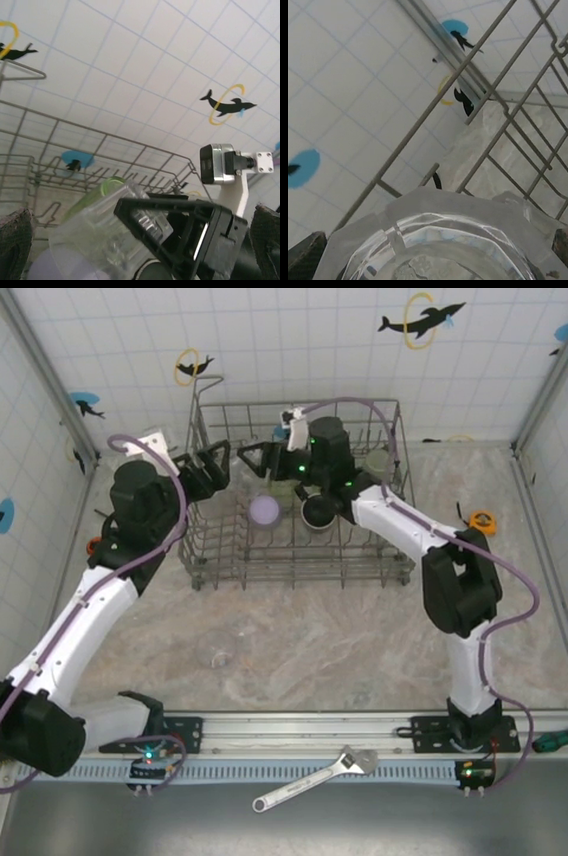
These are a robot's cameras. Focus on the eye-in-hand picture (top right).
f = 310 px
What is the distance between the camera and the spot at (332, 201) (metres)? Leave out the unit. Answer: 0.606
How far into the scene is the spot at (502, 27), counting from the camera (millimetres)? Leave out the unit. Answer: 493
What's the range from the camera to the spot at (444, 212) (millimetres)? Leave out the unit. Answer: 79
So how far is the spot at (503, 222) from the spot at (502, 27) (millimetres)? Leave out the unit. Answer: 477
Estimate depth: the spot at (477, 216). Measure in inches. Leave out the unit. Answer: 3.1
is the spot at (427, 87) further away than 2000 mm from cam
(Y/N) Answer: N
